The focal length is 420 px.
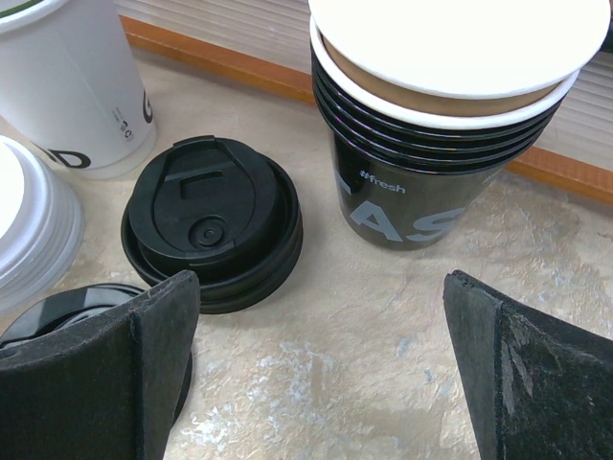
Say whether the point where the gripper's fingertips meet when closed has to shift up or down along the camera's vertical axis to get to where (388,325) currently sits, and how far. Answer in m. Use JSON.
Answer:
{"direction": "down", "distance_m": 0.030}

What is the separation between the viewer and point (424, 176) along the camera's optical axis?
0.452 feet

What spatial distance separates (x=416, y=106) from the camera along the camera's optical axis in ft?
0.375

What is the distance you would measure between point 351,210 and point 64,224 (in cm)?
14.8

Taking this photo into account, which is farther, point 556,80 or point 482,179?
point 482,179

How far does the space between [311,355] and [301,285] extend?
0.119 feet

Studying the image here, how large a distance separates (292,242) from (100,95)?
0.118 meters

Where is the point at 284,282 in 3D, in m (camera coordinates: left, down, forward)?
(0.011, 0.027, 0.218)

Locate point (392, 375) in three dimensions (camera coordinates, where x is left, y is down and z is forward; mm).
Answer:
(-40, 68, 193)

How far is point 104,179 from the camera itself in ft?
0.837

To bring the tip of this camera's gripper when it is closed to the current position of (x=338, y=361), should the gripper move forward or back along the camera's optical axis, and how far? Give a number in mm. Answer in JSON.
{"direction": "forward", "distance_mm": 48}

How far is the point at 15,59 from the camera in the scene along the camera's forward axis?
17.0 centimetres

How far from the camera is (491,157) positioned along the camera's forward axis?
5.07 inches

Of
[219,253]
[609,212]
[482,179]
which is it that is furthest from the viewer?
[609,212]

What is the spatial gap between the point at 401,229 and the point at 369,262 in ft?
0.128

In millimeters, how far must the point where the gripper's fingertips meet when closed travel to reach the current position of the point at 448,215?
64

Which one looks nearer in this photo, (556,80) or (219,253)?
(556,80)

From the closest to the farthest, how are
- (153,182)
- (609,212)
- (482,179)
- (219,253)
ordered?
(482,179)
(219,253)
(153,182)
(609,212)

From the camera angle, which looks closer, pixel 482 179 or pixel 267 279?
pixel 482 179

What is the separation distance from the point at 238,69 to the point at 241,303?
5.72 inches

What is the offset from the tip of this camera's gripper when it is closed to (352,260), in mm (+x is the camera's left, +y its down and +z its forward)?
(-20, -1, 73)

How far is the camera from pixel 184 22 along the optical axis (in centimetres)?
31.9

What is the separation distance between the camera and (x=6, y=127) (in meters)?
0.275

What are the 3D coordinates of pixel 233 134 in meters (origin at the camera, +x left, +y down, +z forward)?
(0.046, -0.060, 0.267)

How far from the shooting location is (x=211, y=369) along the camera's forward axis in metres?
0.199

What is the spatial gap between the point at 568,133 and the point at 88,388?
0.284 metres

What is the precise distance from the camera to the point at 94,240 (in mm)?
235
